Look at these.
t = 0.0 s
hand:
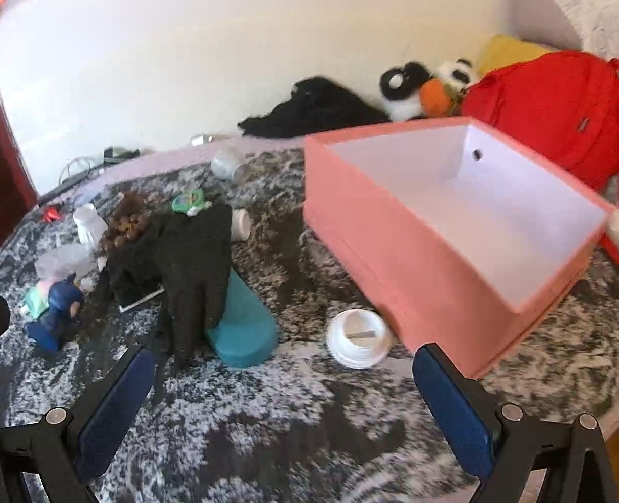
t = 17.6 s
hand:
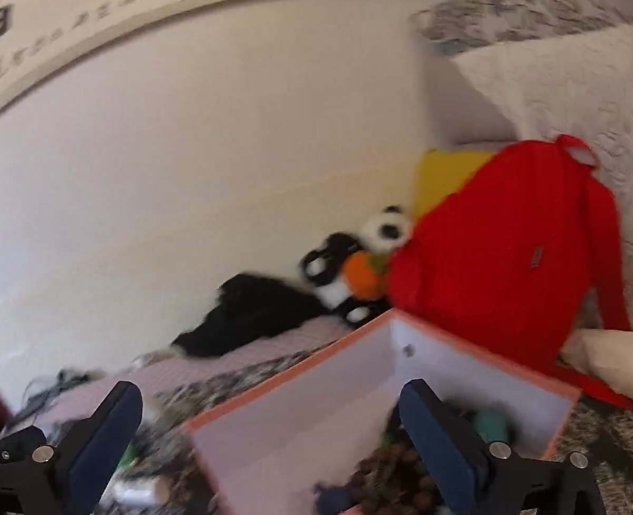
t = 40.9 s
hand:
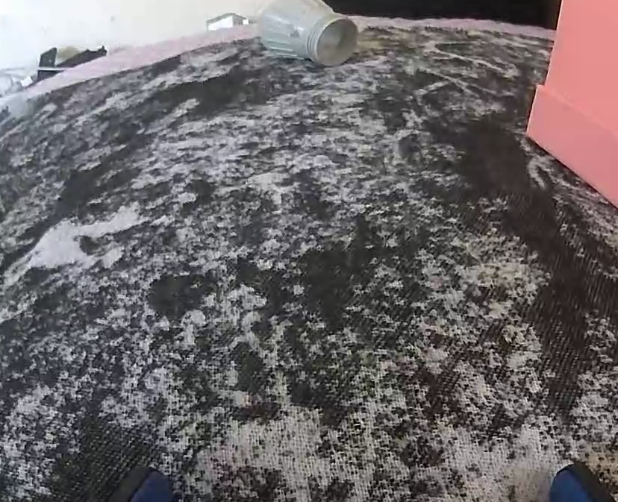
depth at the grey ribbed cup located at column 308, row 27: 32 cm
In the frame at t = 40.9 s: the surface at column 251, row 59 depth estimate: 38 cm
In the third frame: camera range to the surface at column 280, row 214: 19 cm
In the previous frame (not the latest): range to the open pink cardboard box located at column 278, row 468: 38 cm
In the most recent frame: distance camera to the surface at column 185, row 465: 11 cm
